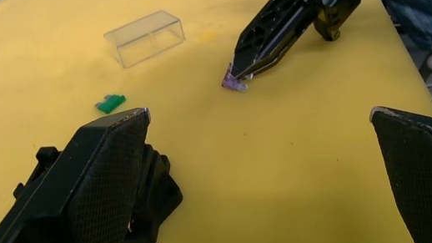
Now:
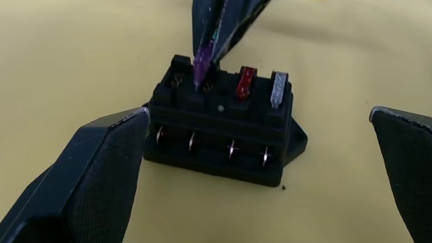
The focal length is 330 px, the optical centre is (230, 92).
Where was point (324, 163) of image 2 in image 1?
[207, 206]
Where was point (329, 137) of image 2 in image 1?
[212, 178]
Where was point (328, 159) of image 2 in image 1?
[210, 201]
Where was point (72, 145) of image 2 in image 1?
on the gripper
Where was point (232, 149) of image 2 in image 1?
hidden
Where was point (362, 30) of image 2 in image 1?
hidden
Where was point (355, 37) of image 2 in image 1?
hidden
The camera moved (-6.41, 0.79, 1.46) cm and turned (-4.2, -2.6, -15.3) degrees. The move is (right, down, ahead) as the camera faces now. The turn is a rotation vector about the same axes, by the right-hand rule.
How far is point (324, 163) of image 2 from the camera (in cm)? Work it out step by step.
In image 1: (207, 206)
Lens distortion: small
With the camera's turn undone = (207, 206) rotated by (4.2, 2.6, 15.3) degrees = (197, 172)
Parallax in x = 197 - 324 = -127 px
Pixels from centre = 197 - 230 = -33 px
Depth = (focal length * move right - pixels from centre * move ahead) / parallax = (330 * (-6.41) - (-33) * 1.46) / (-127) = (-2115.3 - (-48.18)) / (-127) = -2067.12 / (-127) = 16.3 cm
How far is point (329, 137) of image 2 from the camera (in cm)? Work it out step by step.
In image 1: (212, 178)
Lens distortion: small
With the camera's turn undone = (212, 178) rotated by (4.2, 2.6, 15.3) degrees = (209, 147)
Parallax in x = 209 - 329 = -120 px
Pixels from centre = 209 - 230 = -21 px
Depth = (focal length * move right - pixels from centre * move ahead) / parallax = (330 * (-6.41) - (-21) * 1.46) / (-120) = (-2115.3 - (-30.66)) / (-120) = -2084.64 / (-120) = 17.4 cm
